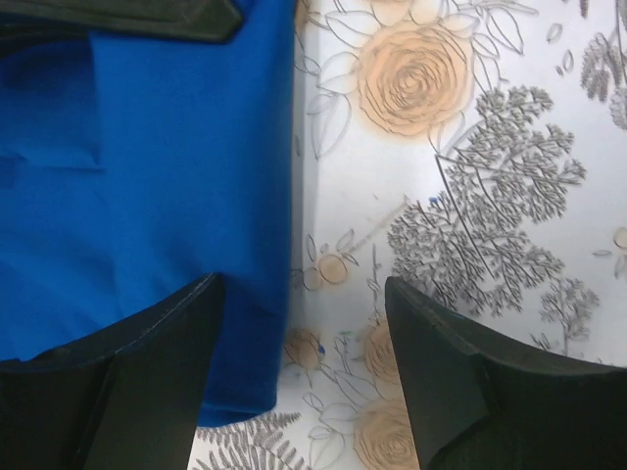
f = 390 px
<question>Which is the far one, the spot at (350,329) or the spot at (68,327)?</question>
<answer>the spot at (68,327)</answer>
<question>From this vantage point, how far off is the spot at (23,205)? No need to be exact. Spell it out.</question>
<answer>eighteen centimetres</answer>
<question>Which is the closer of the two, the spot at (444,269) or the spot at (50,163)?</question>
<answer>the spot at (444,269)</answer>
<question>I'm wondering how far the spot at (444,269) is from the spot at (23,205). No need to be exact. Spell it out.</question>
<answer>twenty centimetres</answer>
<question>What is the distance between the camera and the spot at (108,139)? No need to be exact. Spell it out.</question>
<answer>fourteen centimetres</answer>
<question>How far is the spot at (390,441) from where the picture was taken? No need to be exact. Spell it out.</question>
<answer>sixteen centimetres</answer>
